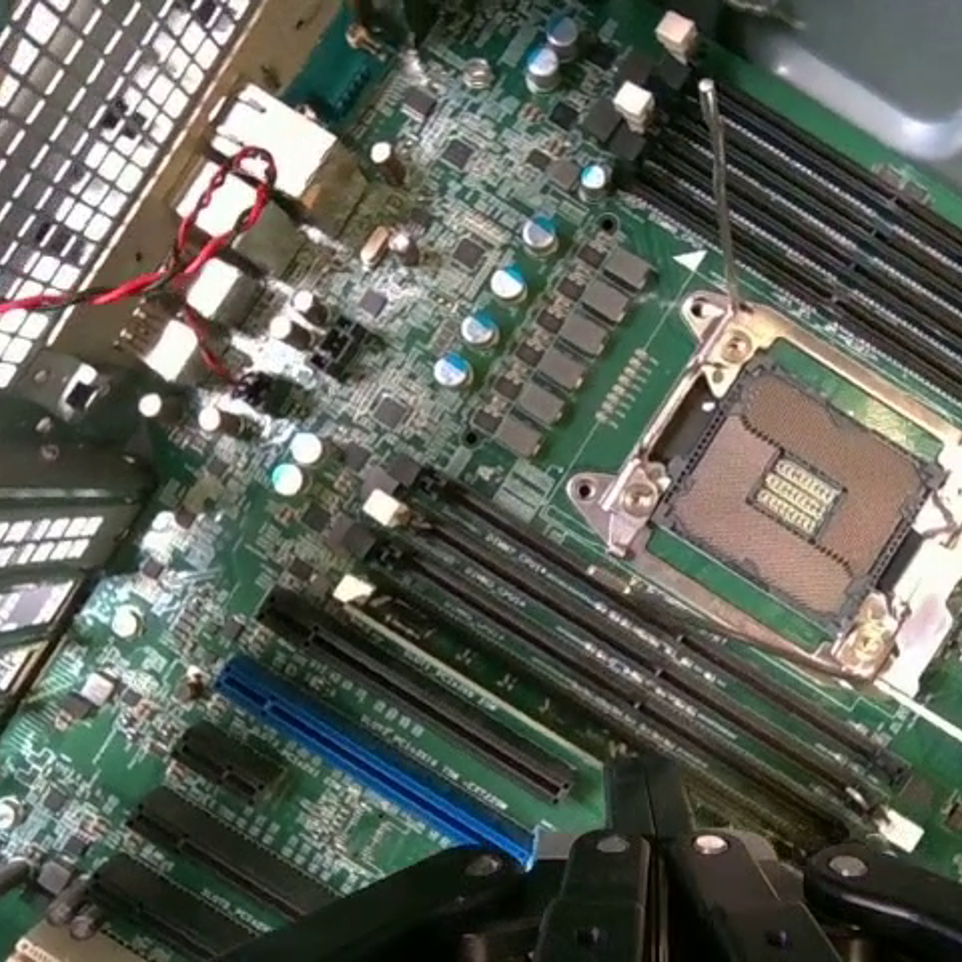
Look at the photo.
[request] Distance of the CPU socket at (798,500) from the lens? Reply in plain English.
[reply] Along the camera's viewing axis, the CPU socket at (798,500) is 20.7 centimetres out.
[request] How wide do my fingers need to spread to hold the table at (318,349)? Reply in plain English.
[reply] I can't find the table in this picture.
